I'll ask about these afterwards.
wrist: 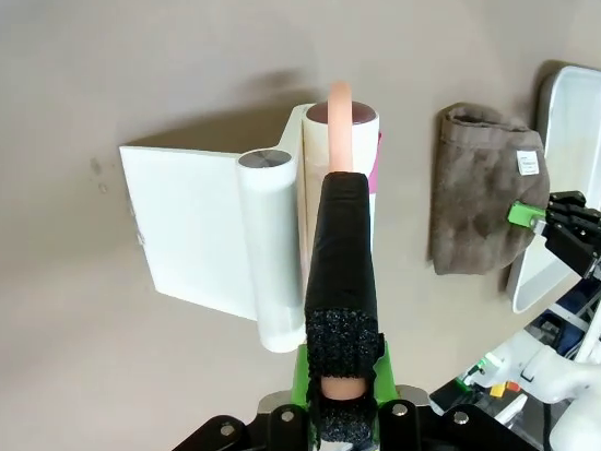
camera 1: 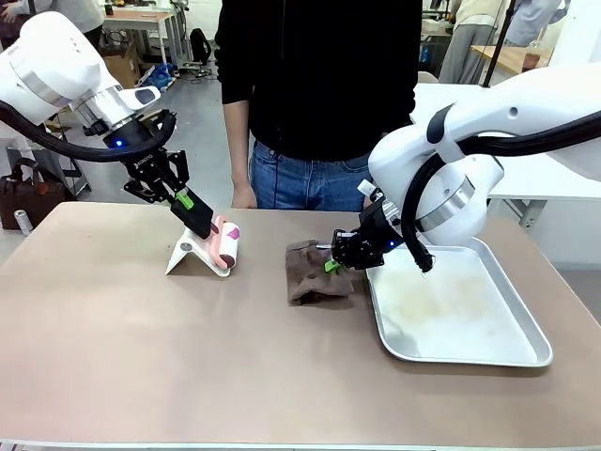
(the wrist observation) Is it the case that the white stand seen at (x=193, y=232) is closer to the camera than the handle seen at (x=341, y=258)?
no

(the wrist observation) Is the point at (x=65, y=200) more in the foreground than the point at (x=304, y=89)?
yes

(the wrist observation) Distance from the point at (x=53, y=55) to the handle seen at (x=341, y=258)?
18.7 cm

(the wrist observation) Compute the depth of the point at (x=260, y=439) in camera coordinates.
9.1 cm

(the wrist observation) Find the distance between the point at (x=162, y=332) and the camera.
27.1 cm

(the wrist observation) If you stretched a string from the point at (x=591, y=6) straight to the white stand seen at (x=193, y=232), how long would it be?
61.1 cm

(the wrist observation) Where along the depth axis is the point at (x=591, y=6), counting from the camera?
39.8 cm

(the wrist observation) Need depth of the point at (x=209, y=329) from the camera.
29.1 cm

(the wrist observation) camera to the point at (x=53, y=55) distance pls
17.2 cm

